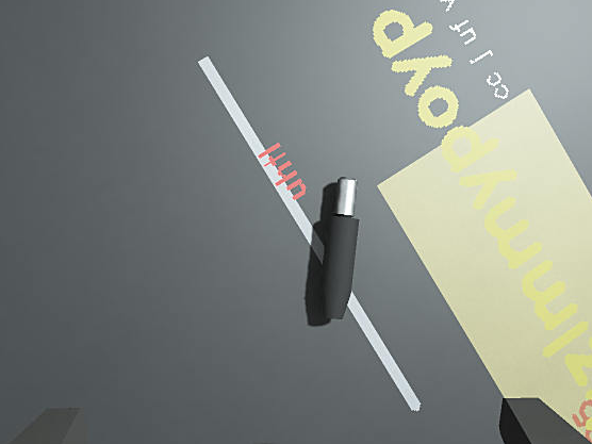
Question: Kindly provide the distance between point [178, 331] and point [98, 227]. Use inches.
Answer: 1.4 in

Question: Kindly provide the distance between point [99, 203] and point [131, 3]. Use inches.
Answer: 2.1 in

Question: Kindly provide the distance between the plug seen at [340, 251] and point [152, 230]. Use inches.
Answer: 2.0 in

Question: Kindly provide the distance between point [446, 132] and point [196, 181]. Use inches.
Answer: 2.9 in

